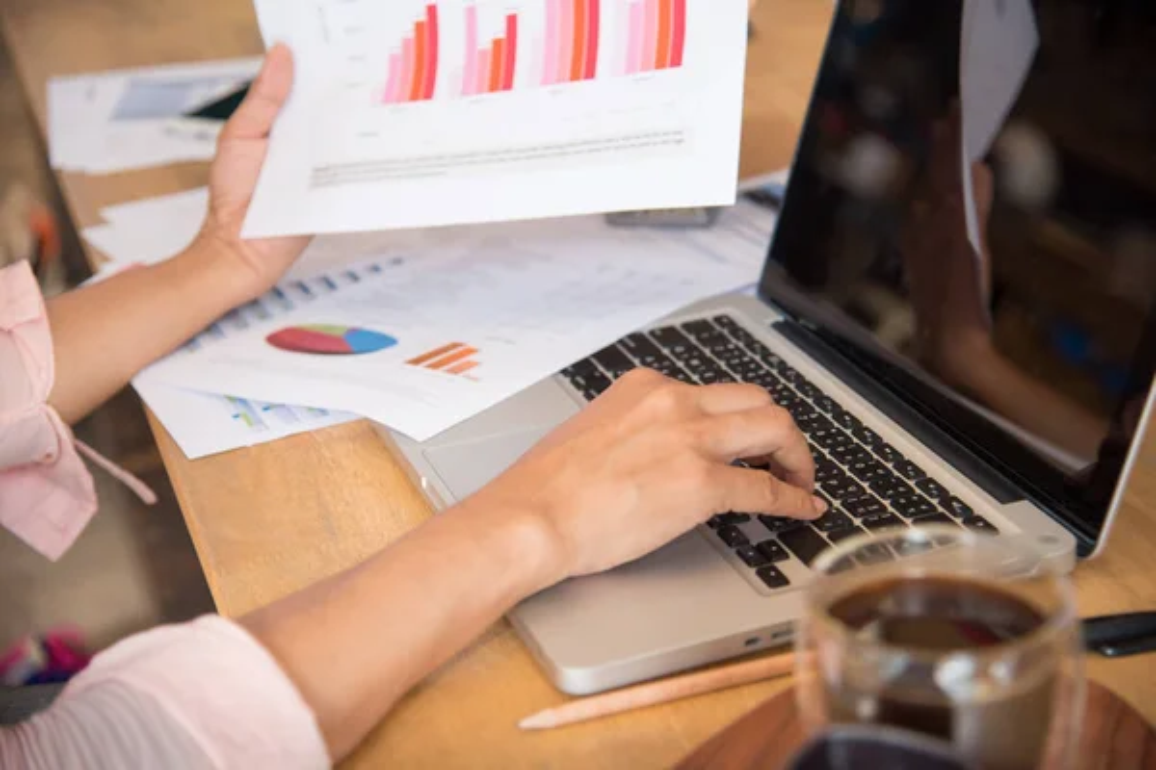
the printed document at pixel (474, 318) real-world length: 12.3 inches.
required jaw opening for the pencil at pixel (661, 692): 0.3 inches.
